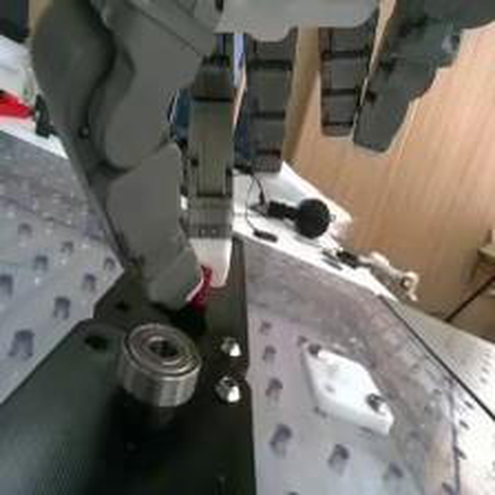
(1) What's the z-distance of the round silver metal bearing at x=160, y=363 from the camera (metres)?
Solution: 0.085m or so.
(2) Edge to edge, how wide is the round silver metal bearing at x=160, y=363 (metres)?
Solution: Around 0.022m across.
